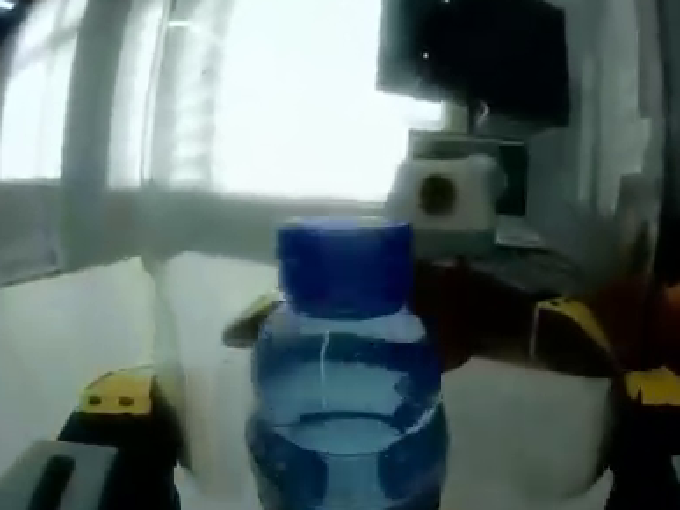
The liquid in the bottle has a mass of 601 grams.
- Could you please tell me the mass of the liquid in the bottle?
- 601 grams.
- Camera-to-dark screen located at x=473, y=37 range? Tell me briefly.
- Looks like 30.9 inches.
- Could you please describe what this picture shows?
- A clear bottle with a blue cap stands between black and yellow gripper parts in a room with bright windows and a dark screen in the background.
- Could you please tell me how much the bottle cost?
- Sorry, the photo can't show its price.
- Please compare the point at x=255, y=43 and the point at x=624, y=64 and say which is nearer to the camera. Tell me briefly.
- Closer: the point at x=624, y=64
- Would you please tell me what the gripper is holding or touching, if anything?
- Nothing clearly; a bottle is between its jaws.
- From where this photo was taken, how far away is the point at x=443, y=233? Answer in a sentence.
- The point at x=443, y=233 sits about 9.0 inches away.
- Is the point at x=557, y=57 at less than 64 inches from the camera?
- yes
